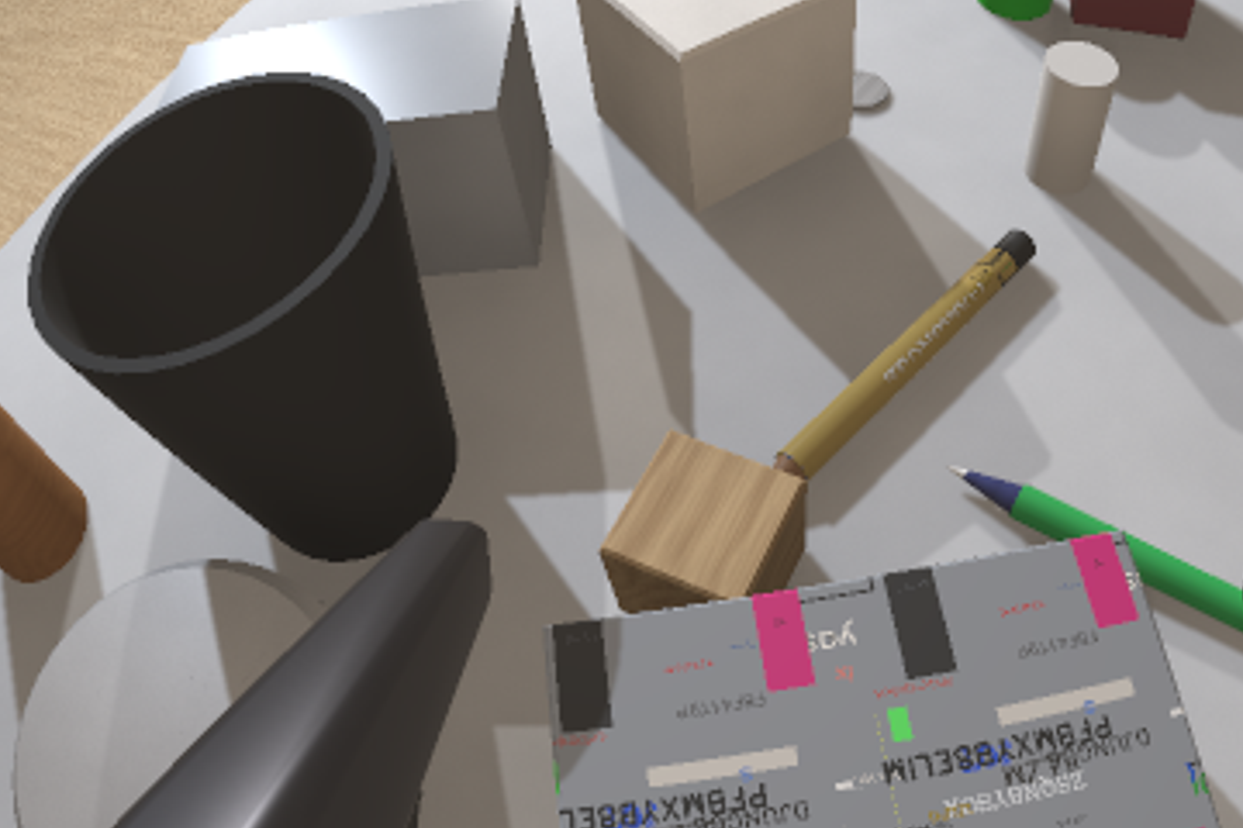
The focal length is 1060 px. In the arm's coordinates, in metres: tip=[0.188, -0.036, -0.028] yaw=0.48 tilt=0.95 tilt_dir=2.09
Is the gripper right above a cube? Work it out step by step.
Cube: pixel (706, 529)
Where the gripper would land if lowered straight down: (852, 756)
Offset right in the image: about -0.026 m
Offset up in the image: about 0.047 m
Image right, in the arm's axes = (cos(yaw), sin(yaw)) = (cos(0.48), sin(0.48)) = (0.887, 0.462)
Image up, in the arm's axes = (-sin(yaw), cos(yaw)) = (-0.462, 0.887)
Move = offset right * image right + offset up * image up = -0.026 * (0.887, 0.462) + 0.047 * (-0.462, 0.887) = (-0.045, 0.030) m
New position = tip + move = (0.188, -0.036) + (-0.045, 0.030) = (0.143, -0.006) m
Length of the move = sqrt((-0.045)^2 + 0.030^2) = 0.054 m
Lined up (within 0.02 m)? 0.054 >= 0.02, so no
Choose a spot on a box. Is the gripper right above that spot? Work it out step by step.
Box: pixel (895, 798)
Where the gripper would land if lowered straight down: (852, 756)
Offset right in the image: about 0.007 m
Offset up in the image: about -0.008 m
Image right, in the arm's axes = (cos(yaw), sin(yaw)) = (cos(0.48), sin(0.48)) = (0.887, 0.462)
Image up, in the arm's axes = (-sin(yaw), cos(yaw)) = (-0.462, 0.887)
Move = offset right * image right + offset up * image up = 0.007 * (0.887, 0.462) + (-0.008) * (-0.462, 0.887) = (0.010, -0.004) m
New position = tip + move = (0.188, -0.036) + (0.010, -0.004) = (0.198, -0.040) m
Length of the move = sqrt(0.010^2 + (-0.004)^2) = 0.011 m
Lined up (within 0.02 m)? 0.011 < 0.02, so yes
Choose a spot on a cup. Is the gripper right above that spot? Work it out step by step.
Cup: pixel (226, 246)
Where the gripper would land if lowered straight down: (852, 756)
Offset right in the image: about -0.136 m
Offset up in the image: about 0.102 m
Image right, in the arm's axes = (cos(yaw), sin(yaw)) = (cos(0.48), sin(0.48)) = (0.887, 0.462)
Image up, in the arm's axes = (-sin(yaw), cos(yaw)) = (-0.462, 0.887)
Move = offset right * image right + offset up * image up = -0.136 * (0.887, 0.462) + 0.102 * (-0.462, 0.887) = (-0.168, 0.028) m
New position = tip + move = (0.188, -0.036) + (-0.168, 0.028) = (0.020, -0.008) m
Length of the move = sqrt((-0.168)^2 + 0.028^2) = 0.170 m
Lined up (within 0.02 m)? 0.170 >= 0.02, so no
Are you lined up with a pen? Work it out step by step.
Pen: pixel (1151, 560)
Where the gripper would land if lowered straight down: (852, 756)
Offset right in the image: about 0.069 m
Offset up in the image: about 0.050 m
Image right, in the arm's axes = (cos(yaw), sin(yaw)) = (cos(0.48), sin(0.48)) = (0.887, 0.462)
Image up, in the arm's axes = (-sin(yaw), cos(yaw)) = (-0.462, 0.887)
Move = offset right * image right + offset up * image up = 0.069 * (0.887, 0.462) + 0.050 * (-0.462, 0.887) = (0.038, 0.076) m
New position = tip + move = (0.188, -0.036) + (0.038, 0.076) = (0.226, 0.040) m
Length of the move = sqrt(0.038^2 + 0.076^2) = 0.085 m
Lined up (within 0.02 m)? 0.085 >= 0.02, so no
